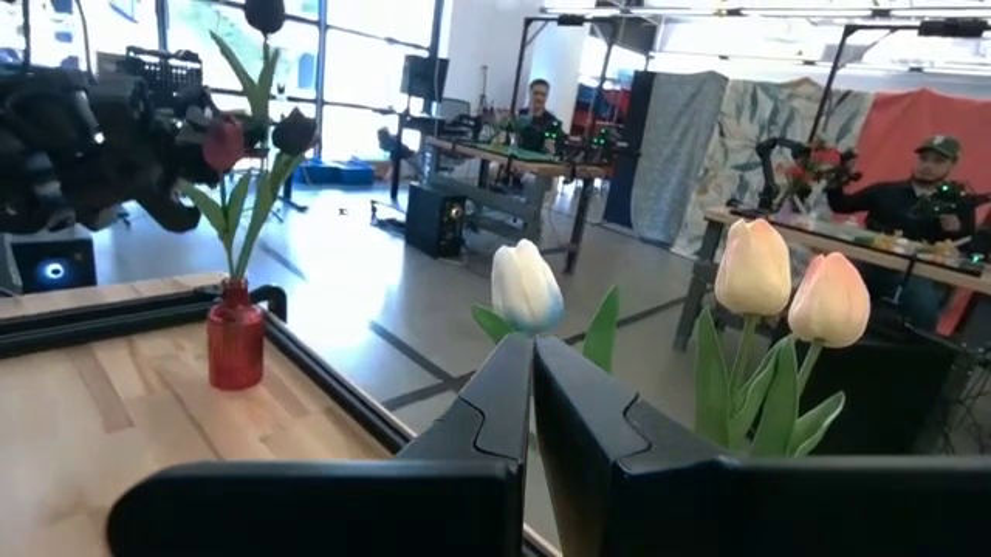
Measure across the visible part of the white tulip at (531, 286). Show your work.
True size ≈ 3.0 cm
Endpoints: (491, 286), (558, 286)
Size in pixels = 558 - 491 = 67 px
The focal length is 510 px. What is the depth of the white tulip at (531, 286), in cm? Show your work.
Depth = focal length · true size / size in pixels = 510 · 3.0 / 67 = 22.8 cm
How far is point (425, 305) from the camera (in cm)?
293.9
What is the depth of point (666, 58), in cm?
518.1
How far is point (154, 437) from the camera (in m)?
0.49
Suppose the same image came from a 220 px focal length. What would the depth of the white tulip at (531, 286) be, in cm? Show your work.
Depth = focal length · true size / size in pixels = 220 · 3.0 / 67 = 9.9 cm
